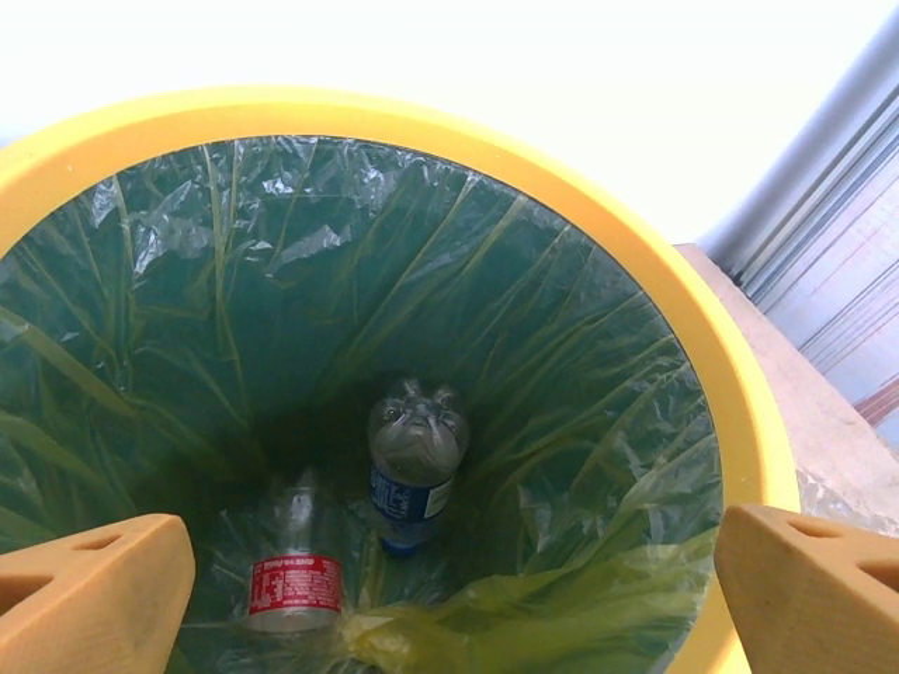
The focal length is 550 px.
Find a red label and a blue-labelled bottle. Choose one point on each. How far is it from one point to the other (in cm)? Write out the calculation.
Red label: at (291, 582), depth ≈ 33.3 cm
Blue-labelled bottle: at (416, 428), depth ≈ 32.4 cm
Difference across the image ≈ 12.3 cm
Depth difference = 33.3 − 32.4 = 0.9 cm
Distance = √(difference across the image² + depth difference²) = √(12.3² + 0.9²) = 12.3 cm
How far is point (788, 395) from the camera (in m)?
0.670
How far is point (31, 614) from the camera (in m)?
0.063
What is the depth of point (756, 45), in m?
0.596
